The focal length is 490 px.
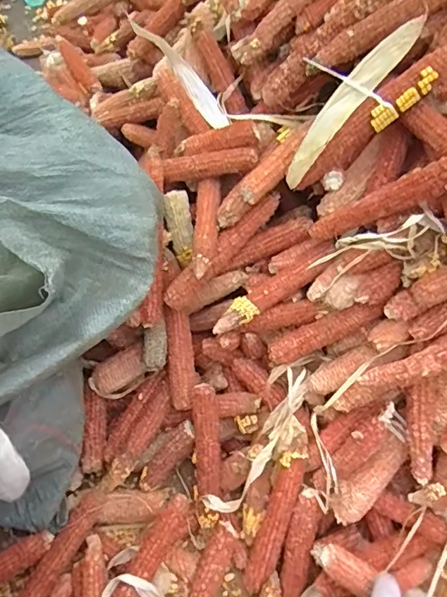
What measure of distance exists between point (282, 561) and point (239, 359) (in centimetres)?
22.1

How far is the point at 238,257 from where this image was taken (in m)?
0.57

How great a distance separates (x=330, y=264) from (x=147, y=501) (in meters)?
0.34

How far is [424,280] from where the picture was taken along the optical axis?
472 mm

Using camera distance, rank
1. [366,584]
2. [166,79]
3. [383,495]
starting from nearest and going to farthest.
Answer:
[366,584] → [383,495] → [166,79]

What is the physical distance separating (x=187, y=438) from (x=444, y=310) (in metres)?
0.30

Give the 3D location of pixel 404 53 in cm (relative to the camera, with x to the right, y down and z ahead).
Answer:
(17.5, -23.6, 47.9)

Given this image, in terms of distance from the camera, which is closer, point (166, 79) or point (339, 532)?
point (339, 532)

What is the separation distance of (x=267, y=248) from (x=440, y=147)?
0.669ft

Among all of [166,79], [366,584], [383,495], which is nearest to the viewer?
[366,584]

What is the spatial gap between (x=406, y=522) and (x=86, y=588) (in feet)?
1.10

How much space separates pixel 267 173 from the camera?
1.761ft

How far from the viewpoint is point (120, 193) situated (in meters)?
0.48

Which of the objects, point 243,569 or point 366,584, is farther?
point 243,569

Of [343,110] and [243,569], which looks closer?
[343,110]

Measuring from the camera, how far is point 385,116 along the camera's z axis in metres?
0.48

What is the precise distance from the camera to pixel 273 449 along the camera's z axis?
54.1 cm

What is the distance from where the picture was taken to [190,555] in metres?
0.55

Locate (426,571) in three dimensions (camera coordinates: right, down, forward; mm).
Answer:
(210, 282, 515)

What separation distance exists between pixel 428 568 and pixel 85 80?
83.0 cm

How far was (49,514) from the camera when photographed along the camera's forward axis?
53.2 cm

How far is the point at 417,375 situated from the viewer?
467mm

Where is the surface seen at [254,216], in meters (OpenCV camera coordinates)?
(0.036, -0.093, 0.564)
